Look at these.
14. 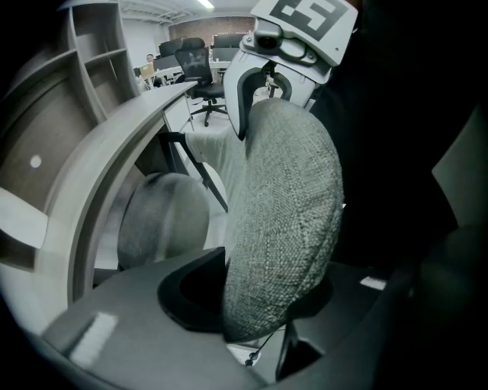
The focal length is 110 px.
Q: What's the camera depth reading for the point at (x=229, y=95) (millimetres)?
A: about 117 mm
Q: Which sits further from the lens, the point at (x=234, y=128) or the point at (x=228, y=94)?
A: the point at (x=234, y=128)
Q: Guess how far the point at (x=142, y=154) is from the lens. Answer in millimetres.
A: about 483 mm
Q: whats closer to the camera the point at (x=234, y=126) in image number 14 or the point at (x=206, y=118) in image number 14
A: the point at (x=234, y=126) in image number 14
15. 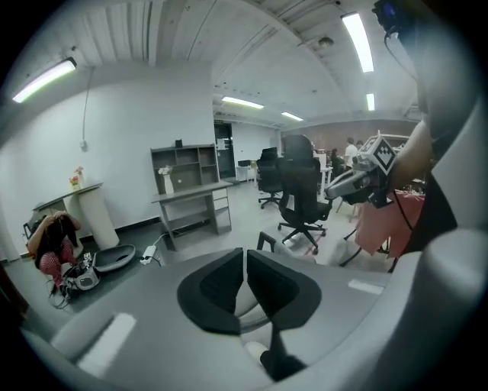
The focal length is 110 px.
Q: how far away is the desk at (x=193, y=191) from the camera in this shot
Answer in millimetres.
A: about 1374 mm
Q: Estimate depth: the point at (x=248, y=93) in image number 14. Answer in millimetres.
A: about 119 mm
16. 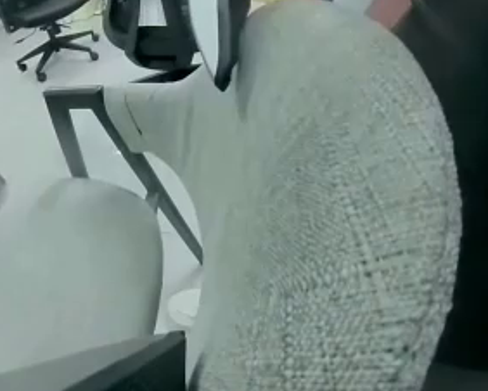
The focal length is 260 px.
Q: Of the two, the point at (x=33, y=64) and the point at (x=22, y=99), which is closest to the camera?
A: the point at (x=22, y=99)
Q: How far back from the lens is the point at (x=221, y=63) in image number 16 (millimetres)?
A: about 149 mm
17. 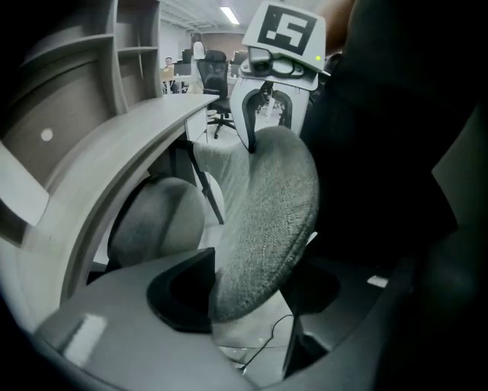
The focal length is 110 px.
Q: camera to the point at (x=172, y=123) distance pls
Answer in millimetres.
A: about 272 mm
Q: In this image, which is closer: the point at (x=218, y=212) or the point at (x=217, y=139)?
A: the point at (x=218, y=212)
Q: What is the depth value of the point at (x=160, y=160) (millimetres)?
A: about 550 mm
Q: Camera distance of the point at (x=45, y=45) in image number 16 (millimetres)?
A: about 1493 mm
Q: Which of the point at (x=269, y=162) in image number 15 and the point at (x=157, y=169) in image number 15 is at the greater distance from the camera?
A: the point at (x=269, y=162) in image number 15
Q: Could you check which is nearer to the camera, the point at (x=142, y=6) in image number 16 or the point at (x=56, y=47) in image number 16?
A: the point at (x=142, y=6) in image number 16
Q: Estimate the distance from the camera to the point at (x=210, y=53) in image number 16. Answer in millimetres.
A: about 146 mm
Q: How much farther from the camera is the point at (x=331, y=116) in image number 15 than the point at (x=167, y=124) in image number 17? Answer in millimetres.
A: 3401 mm
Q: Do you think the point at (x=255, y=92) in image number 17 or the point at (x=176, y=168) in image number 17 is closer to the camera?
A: the point at (x=255, y=92) in image number 17
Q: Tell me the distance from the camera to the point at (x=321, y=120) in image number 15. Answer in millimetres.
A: about 4064 mm
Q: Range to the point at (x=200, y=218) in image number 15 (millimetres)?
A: about 1659 mm
